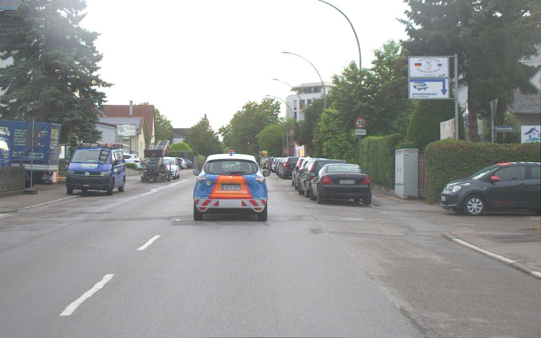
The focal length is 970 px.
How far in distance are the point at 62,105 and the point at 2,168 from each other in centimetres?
1764

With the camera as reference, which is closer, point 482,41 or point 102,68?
point 482,41

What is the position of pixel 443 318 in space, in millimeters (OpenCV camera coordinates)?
(1663, 1452, 9209)

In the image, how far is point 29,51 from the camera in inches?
2399

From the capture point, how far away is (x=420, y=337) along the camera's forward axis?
26.7 feet

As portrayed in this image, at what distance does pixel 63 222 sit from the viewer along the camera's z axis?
2261 cm

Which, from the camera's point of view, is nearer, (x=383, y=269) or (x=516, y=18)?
(x=383, y=269)

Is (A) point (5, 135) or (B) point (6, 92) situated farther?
(B) point (6, 92)

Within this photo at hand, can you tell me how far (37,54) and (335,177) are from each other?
26321mm

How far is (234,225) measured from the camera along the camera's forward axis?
21025 mm

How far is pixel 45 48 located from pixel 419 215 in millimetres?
31426

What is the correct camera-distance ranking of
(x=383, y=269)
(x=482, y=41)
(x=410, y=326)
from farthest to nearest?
1. (x=482, y=41)
2. (x=383, y=269)
3. (x=410, y=326)

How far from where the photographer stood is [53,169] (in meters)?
43.3

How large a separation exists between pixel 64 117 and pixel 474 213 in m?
29.2

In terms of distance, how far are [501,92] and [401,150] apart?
8203 mm

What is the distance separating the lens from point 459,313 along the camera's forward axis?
9424 mm

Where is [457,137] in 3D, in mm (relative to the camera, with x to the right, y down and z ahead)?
(6170, -913, 31625)

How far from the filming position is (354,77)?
166 ft

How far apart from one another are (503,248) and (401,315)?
293 inches

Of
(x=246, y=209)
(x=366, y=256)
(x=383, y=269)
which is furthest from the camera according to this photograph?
(x=246, y=209)

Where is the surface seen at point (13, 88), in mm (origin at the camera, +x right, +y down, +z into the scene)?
(-13629, -4072, 51483)

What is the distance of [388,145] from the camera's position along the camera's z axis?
136 ft

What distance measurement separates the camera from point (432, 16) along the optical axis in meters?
37.7
